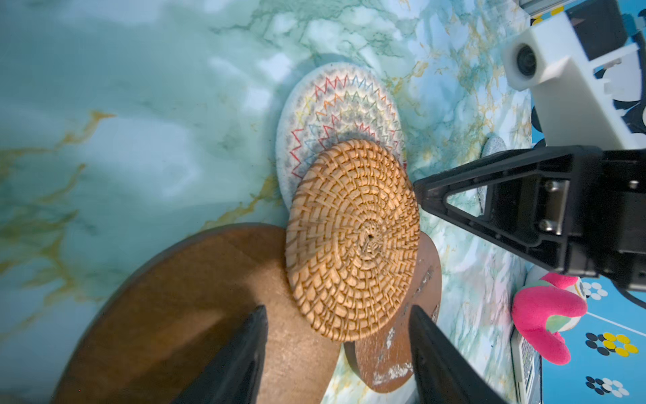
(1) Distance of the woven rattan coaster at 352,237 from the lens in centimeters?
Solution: 12.6 cm
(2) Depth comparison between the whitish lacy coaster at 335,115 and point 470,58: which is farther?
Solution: point 470,58
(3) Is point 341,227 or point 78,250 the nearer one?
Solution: point 78,250
